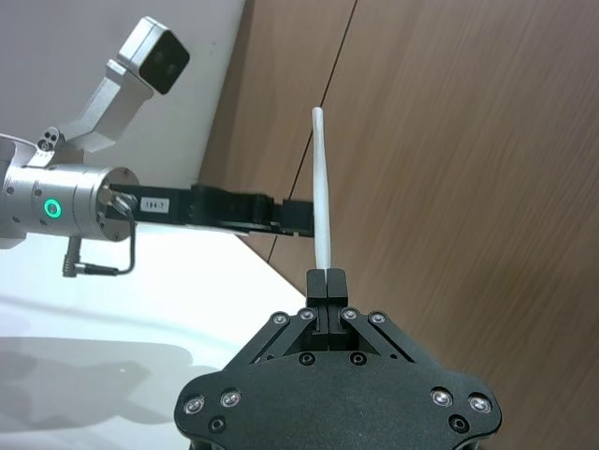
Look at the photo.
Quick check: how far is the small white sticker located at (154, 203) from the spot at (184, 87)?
0.985 metres
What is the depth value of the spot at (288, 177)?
0.861 metres
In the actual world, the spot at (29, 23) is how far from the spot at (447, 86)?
0.918 metres
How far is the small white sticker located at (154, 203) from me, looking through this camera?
0.264 metres
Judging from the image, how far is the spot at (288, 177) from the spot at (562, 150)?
0.559 metres
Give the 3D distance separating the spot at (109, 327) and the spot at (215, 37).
0.944 metres
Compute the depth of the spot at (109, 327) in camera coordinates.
0.474 metres
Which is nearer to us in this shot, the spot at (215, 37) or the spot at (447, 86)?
the spot at (447, 86)
